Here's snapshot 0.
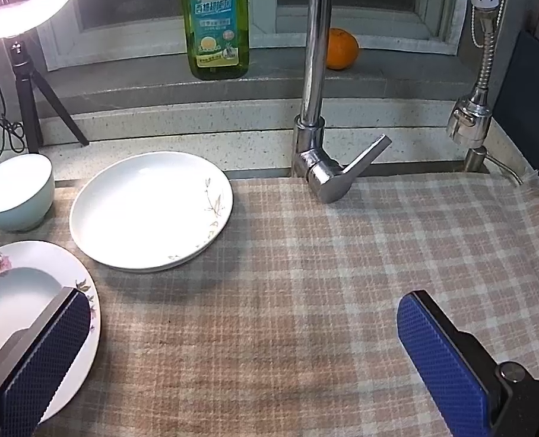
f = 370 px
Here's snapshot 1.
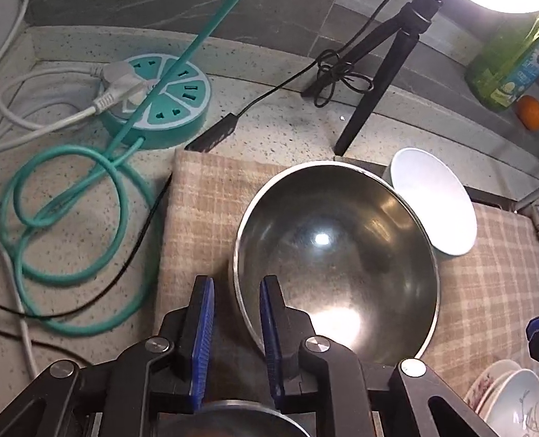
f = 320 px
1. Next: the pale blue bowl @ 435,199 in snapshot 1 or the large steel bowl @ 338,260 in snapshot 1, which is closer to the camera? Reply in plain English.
Looking at the pale blue bowl @ 435,199 in snapshot 1 and the large steel bowl @ 338,260 in snapshot 1, the camera sits closer to the large steel bowl.
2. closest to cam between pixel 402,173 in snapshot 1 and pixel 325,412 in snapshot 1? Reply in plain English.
Of pixel 402,173 in snapshot 1 and pixel 325,412 in snapshot 1, nearest the camera position is pixel 325,412 in snapshot 1.
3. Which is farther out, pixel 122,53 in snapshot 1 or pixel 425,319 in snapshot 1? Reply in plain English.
Depth comparison of pixel 122,53 in snapshot 1 and pixel 425,319 in snapshot 1: the farther is pixel 122,53 in snapshot 1.
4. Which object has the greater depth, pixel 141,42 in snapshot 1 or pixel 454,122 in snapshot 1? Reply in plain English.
Of pixel 141,42 in snapshot 1 and pixel 454,122 in snapshot 1, the camera is farther from pixel 454,122 in snapshot 1.
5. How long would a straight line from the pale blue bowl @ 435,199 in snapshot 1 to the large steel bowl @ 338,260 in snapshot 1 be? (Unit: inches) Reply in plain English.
The distance from the pale blue bowl @ 435,199 in snapshot 1 to the large steel bowl @ 338,260 in snapshot 1 is 4.6in.
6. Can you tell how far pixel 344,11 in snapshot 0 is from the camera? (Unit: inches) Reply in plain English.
Pixel 344,11 in snapshot 0 sits 23.2in from the camera.
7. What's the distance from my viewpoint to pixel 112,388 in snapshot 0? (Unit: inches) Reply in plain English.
From where the picture was taken, pixel 112,388 in snapshot 0 is about 10.6in away.
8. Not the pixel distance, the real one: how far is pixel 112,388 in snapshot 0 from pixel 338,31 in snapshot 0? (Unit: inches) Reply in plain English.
The estimated distance from pixel 338,31 in snapshot 0 to pixel 112,388 in snapshot 0 is 21.5in.
